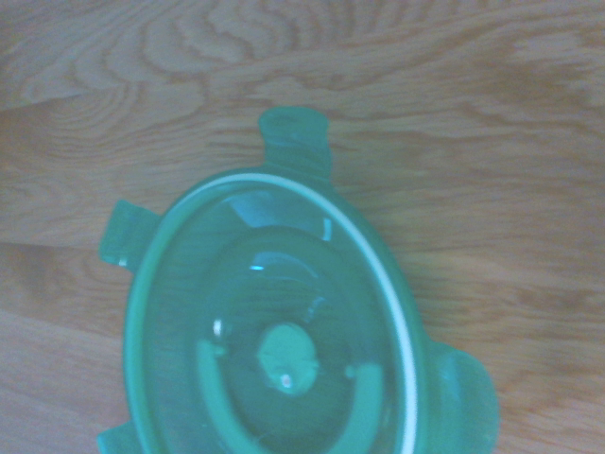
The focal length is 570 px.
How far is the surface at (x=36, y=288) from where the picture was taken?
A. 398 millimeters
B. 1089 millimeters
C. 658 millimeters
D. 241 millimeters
A. 398 millimeters
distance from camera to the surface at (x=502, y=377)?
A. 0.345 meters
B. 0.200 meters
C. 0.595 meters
B. 0.200 meters
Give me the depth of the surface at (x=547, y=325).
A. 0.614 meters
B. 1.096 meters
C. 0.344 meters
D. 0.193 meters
D. 0.193 meters
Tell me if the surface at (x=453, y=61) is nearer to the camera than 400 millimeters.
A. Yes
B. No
A. Yes
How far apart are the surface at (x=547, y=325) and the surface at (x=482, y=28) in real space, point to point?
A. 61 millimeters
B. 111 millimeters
B. 111 millimeters
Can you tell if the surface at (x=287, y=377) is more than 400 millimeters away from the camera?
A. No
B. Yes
A. No
